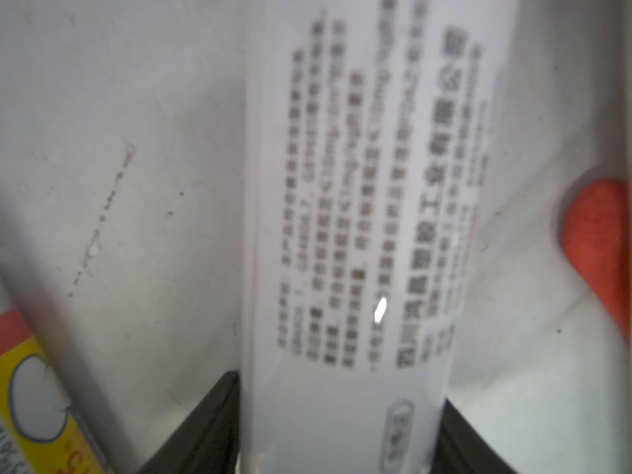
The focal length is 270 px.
1. Measure the straight-line distance from the surface at <247, 48> to the surface at <92, 335>. (Unit: inches)
4.1 inches
2. Compare the depth of the surface at <247, 48> and the surface at <92, 335>; which is closer to the camera?
the surface at <247, 48>
3. The surface at <93, 106> or the surface at <514, 445>: which one is farther away from the camera?
the surface at <514, 445>
4. Distance of the surface at <577, 296> from the lens? (Unit: inches)
3.4 inches
